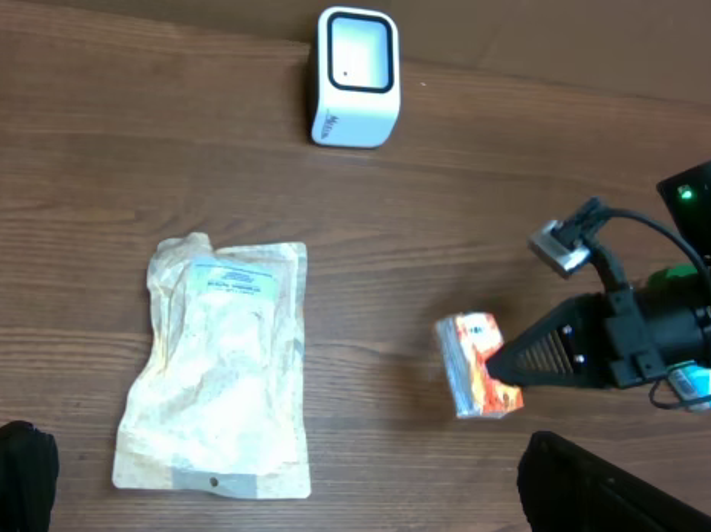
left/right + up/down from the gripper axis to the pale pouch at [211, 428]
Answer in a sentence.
The in-plane displacement from the gripper axis to the pale pouch at [211, 428] amounts to 2.3 inches left and 8.4 inches down.

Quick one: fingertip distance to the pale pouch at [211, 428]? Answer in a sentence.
Distance from the claw tips to the pale pouch at [211, 428] is estimated at 12.6 inches.

